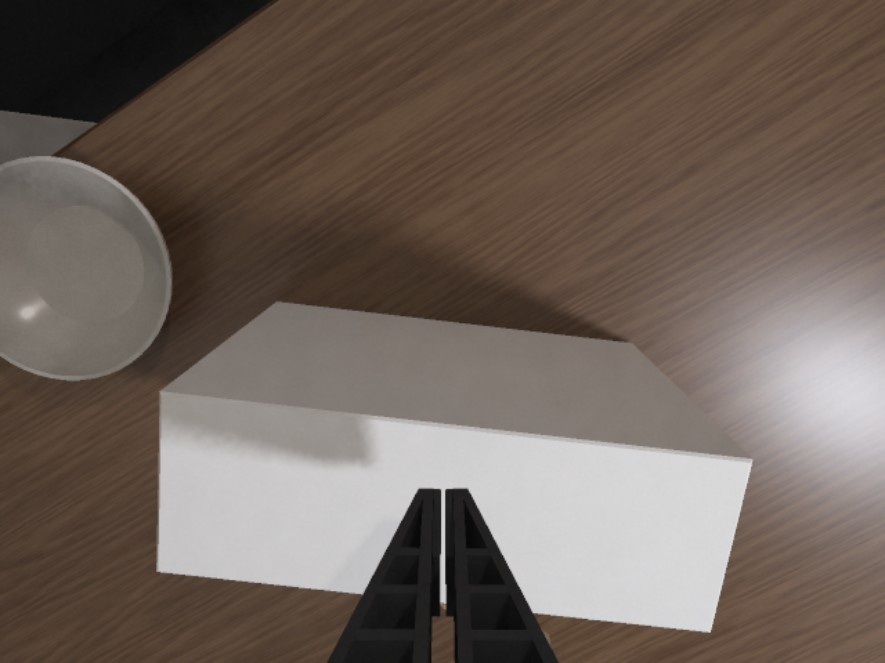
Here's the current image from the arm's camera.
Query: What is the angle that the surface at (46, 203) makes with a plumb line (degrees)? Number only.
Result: 55
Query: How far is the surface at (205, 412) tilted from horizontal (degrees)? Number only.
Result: 0
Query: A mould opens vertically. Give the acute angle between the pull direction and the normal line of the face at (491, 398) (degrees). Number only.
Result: 90
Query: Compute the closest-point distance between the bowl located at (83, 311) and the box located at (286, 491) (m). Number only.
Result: 0.036
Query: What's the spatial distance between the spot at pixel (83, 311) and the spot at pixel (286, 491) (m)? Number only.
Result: 0.163
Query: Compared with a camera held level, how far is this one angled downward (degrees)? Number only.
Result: 76
